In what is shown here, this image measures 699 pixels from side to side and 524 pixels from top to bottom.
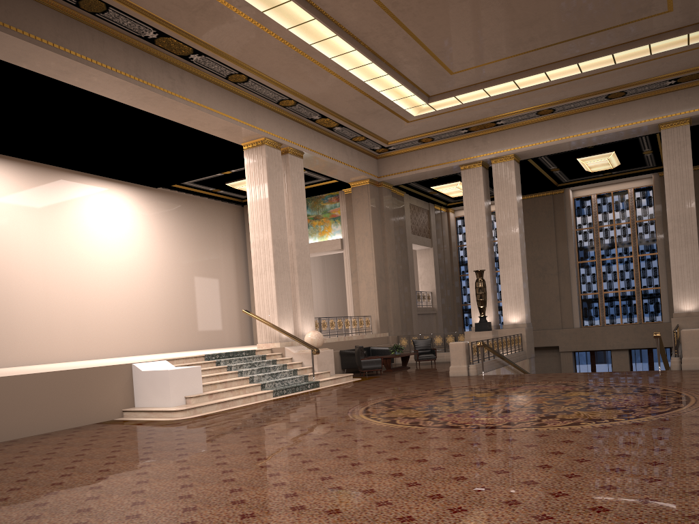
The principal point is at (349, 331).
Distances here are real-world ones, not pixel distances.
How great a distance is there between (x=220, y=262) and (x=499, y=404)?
1518cm

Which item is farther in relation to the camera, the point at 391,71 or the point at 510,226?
the point at 510,226

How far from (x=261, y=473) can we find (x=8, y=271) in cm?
1263

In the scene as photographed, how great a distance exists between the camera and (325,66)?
13.7 meters

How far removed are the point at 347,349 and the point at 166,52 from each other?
940cm

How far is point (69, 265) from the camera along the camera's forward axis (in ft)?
54.7

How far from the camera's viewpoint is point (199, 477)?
18.5 feet

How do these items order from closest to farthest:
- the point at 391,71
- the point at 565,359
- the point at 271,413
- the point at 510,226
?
1. the point at 271,413
2. the point at 391,71
3. the point at 510,226
4. the point at 565,359

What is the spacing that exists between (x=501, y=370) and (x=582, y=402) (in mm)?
7237

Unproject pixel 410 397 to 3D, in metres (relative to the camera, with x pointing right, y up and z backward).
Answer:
(1.10, -1.20, -10.84)

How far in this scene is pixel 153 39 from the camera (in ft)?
38.5

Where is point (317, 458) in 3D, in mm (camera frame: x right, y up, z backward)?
(-332, -1303, -6160)

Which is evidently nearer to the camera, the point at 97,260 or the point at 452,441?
the point at 452,441

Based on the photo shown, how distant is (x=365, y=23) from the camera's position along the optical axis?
12147 millimetres

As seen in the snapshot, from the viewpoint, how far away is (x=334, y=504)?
4.46 m

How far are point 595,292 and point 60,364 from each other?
19.9m

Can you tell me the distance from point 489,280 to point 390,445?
1358 cm

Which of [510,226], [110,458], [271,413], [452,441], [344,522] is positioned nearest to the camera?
[344,522]

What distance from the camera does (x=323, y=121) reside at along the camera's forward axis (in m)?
17.0

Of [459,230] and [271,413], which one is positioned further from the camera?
[459,230]

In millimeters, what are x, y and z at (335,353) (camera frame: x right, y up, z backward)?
(-407, -643, -17499)

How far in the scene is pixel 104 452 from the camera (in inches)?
293

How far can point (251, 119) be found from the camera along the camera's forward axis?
583 inches
